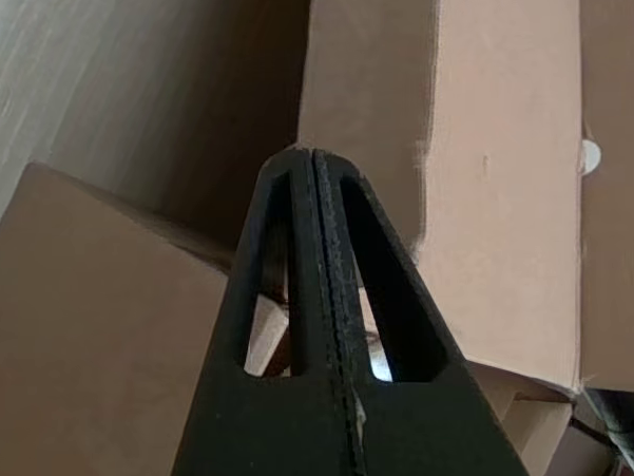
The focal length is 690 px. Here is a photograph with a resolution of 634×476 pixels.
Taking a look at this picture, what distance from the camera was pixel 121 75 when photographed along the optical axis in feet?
0.99

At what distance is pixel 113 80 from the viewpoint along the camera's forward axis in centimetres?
30.0

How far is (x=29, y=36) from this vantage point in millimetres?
268

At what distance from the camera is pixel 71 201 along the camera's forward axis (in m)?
0.24

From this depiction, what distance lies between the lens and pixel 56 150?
11.15 inches

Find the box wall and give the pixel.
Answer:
(60, 383)

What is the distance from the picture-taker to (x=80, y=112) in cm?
29.0
